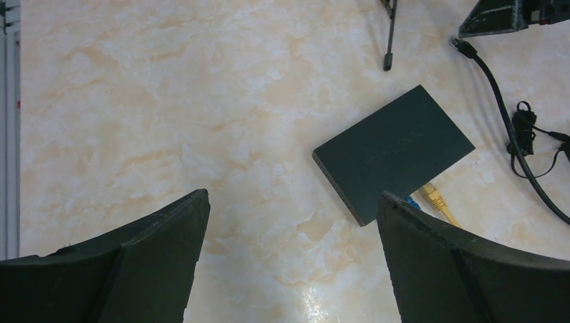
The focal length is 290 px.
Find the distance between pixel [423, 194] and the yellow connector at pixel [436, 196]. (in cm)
1.8 cm
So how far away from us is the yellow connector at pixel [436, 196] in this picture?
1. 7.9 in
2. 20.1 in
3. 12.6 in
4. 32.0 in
3
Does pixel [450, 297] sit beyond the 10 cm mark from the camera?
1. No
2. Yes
1
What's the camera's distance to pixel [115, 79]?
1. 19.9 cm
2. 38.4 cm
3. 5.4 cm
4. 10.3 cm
2
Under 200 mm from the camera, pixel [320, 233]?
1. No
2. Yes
1
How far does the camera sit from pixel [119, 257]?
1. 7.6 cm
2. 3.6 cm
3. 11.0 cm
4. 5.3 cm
1
